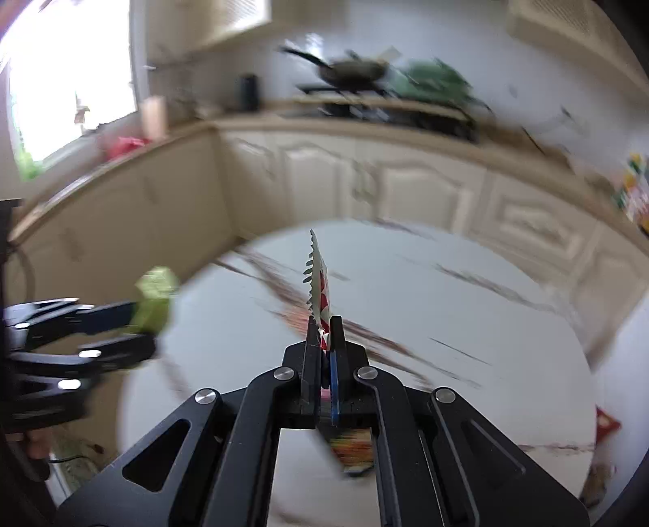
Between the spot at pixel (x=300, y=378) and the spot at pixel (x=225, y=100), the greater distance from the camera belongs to the spot at pixel (x=225, y=100).
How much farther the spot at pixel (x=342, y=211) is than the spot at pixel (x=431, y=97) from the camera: 0.34 meters.
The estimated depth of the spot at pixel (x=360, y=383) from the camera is 0.07 meters.
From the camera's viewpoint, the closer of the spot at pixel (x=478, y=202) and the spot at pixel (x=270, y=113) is the spot at pixel (x=478, y=202).
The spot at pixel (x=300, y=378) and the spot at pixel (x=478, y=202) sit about 0.73 meters from each other.
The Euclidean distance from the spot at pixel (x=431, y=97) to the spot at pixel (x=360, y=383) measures 0.81 meters.
